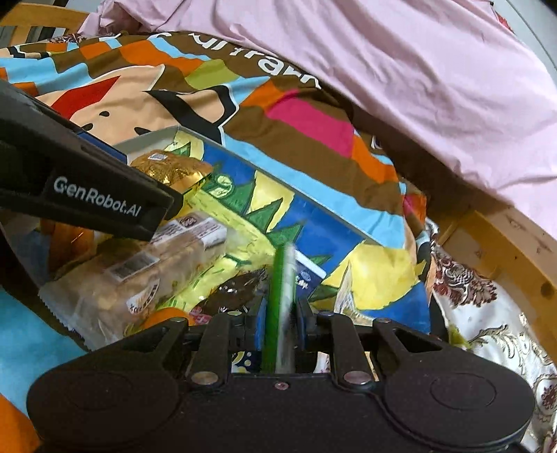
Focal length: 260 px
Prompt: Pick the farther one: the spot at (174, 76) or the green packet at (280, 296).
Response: the spot at (174, 76)

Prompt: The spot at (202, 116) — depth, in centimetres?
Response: Around 31.7cm.

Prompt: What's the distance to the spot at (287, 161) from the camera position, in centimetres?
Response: It's about 35.5cm away.

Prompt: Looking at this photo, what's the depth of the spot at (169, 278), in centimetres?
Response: Its depth is about 14.1cm.

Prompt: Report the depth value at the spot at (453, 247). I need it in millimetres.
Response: I'd estimate 526mm.

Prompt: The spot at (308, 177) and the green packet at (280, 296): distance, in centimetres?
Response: About 25.4cm apart.

